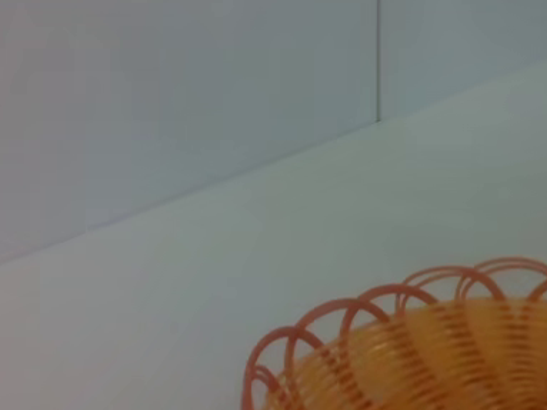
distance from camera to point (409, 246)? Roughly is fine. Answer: 48 centimetres
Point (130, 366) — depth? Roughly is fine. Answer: 39 centimetres
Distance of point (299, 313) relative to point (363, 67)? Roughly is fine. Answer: 29 centimetres
